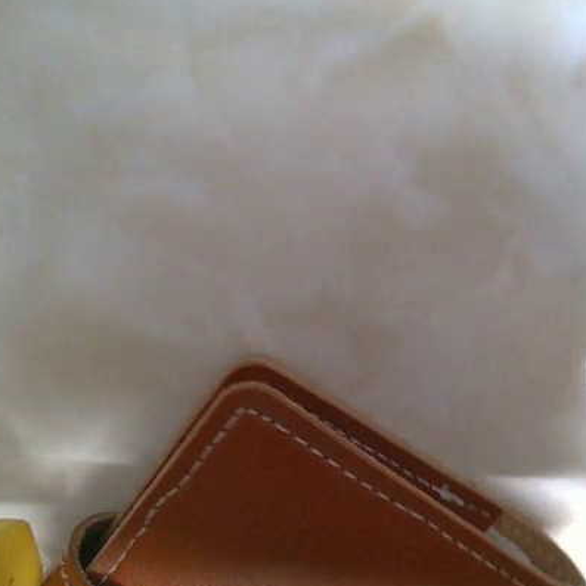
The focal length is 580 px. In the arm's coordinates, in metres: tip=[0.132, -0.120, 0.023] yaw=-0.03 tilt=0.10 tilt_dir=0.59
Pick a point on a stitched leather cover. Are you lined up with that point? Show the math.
Stitched leather cover: pixel (293, 554)
Spot straight below the gripper: (328, 553)
Offset right in the image ≈ -0.005 m
Offset up in the image ≈ 0.004 m
Image right, in the arm's axes = (cos(yaw), sin(yaw)) = (cos(-0.03), sin(-0.03)) = (1.000, -0.030)
Image up, in the arm's axes = (-sin(yaw), cos(yaw)) = (0.030, 1.000)
Move = offset right × image right + offset up × image up = -0.005 × (1.000, -0.030) + 0.004 × (0.030, 1.000) = (-0.005, 0.004) m
New position = tip + move = (0.132, -0.120) + (-0.005, 0.004) = (0.127, -0.116) m
Distance to move = √((-0.005)² + 0.004²) = 0.006 m
Lined up (within 0.02 m)? 0.006 < 0.02, so yes
